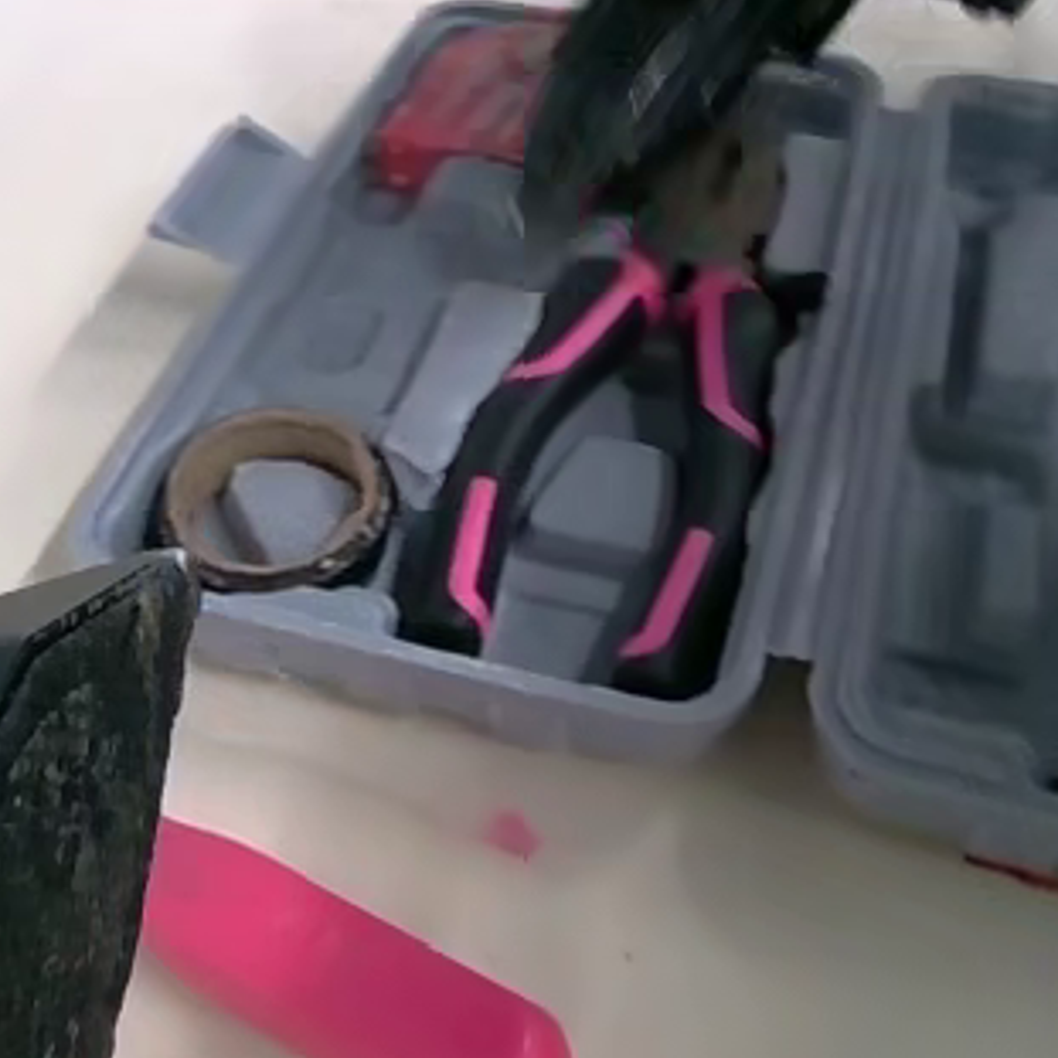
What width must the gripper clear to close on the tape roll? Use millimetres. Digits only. 40
